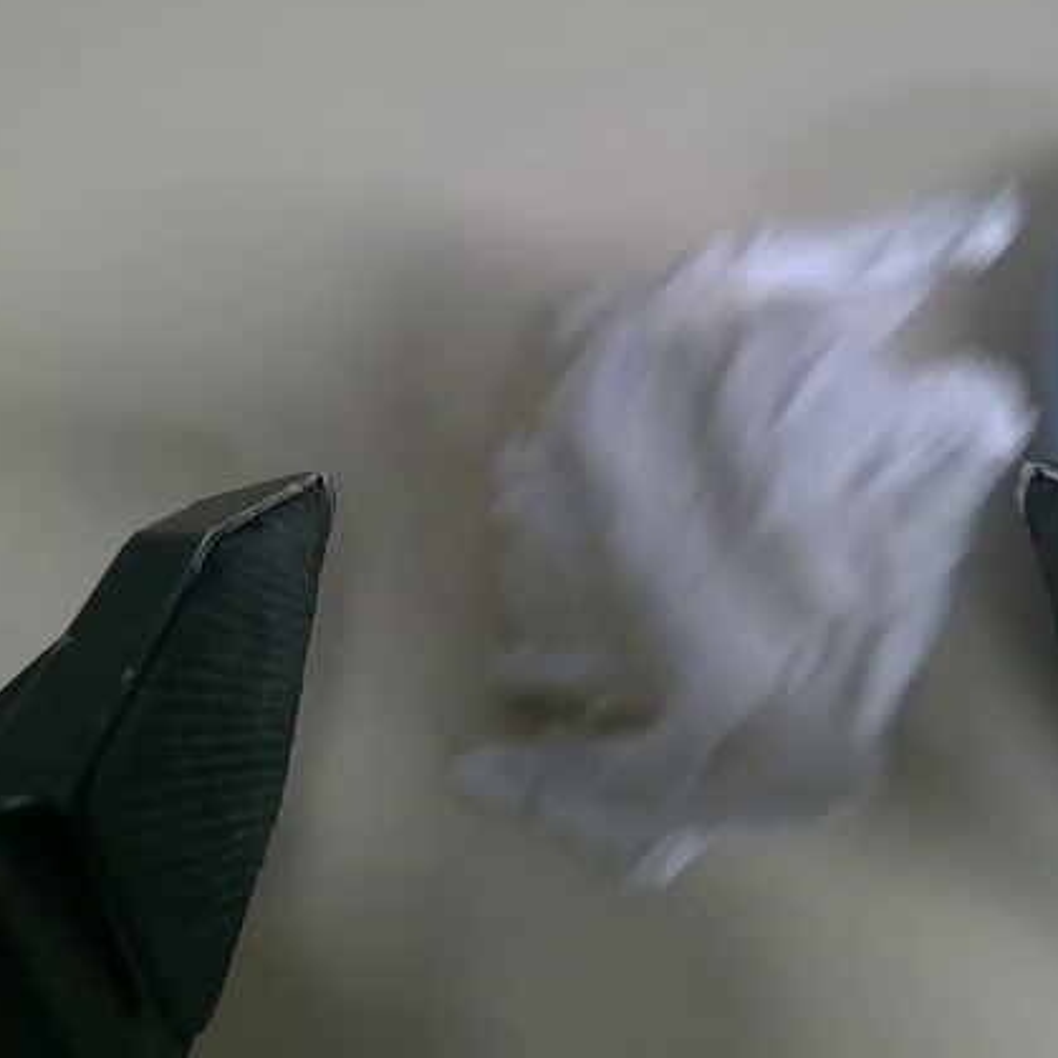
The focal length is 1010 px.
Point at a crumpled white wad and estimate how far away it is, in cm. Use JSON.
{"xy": [751, 513], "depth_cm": 10.1}
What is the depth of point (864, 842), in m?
0.11
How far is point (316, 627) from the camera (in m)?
0.11
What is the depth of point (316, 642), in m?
0.11
